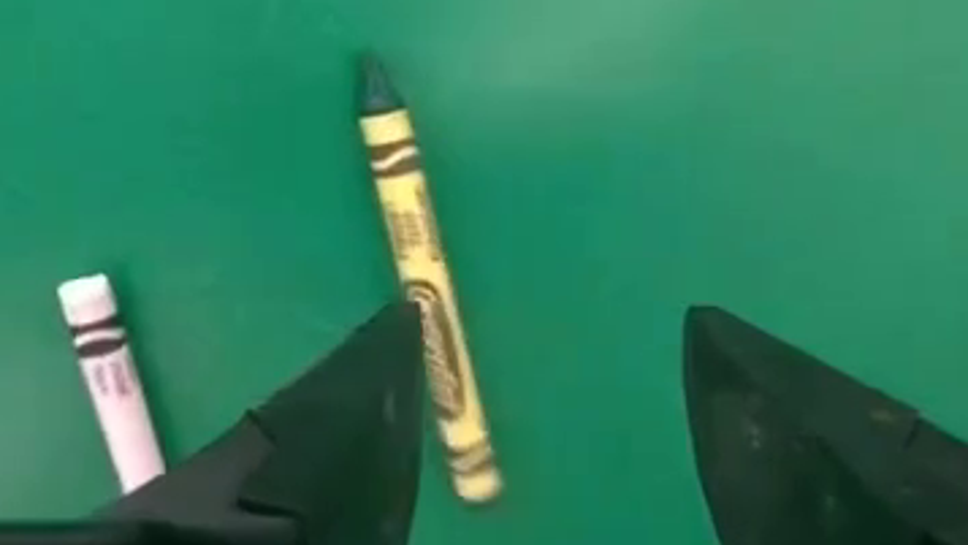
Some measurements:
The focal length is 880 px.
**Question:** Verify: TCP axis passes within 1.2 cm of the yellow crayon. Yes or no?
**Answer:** No

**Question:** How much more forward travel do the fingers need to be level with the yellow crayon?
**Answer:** 4.8 cm

